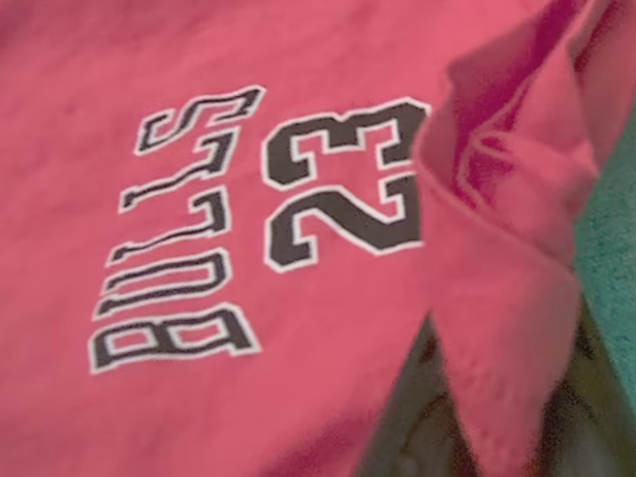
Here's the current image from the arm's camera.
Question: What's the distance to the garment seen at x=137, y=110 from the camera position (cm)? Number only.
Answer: 16.3

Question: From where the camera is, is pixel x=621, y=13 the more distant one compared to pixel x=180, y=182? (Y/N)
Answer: N.

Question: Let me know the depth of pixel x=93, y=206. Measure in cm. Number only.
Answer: 15.7

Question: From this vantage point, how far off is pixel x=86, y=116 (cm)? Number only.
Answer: 16.9

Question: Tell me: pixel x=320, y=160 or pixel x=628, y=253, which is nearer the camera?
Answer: pixel x=628, y=253

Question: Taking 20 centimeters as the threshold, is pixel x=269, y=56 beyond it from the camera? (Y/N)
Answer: N.

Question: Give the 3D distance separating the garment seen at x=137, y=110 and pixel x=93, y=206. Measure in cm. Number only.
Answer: 2.3

